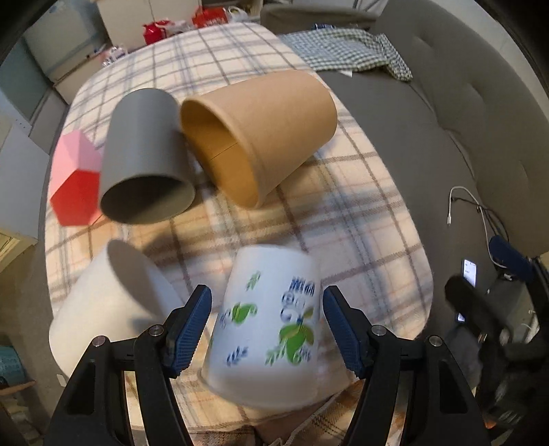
Question: Given 0.2 m, is pixel (284, 102) nearer the camera than that? (Y/N)
Answer: Y

Question: Judging by depth only, is the plaid table at (343, 220) nearer to the viewer than pixel (327, 117)? (Y/N)
Answer NOT_FOUND if you can't see it.
Answer: N

Question: Do you have the brown paper cup in sight? (Y/N)
Answer: Y

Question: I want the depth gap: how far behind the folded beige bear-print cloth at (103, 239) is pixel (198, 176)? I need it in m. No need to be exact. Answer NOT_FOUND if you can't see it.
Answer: NOT_FOUND

Question: In the actual world, pixel (313, 89) is how far from the plain white cup at (110, 302)? I need it in m. No need to be exact. Answer NOT_FOUND if you can't see it.
Answer: Approximately 0.18 m

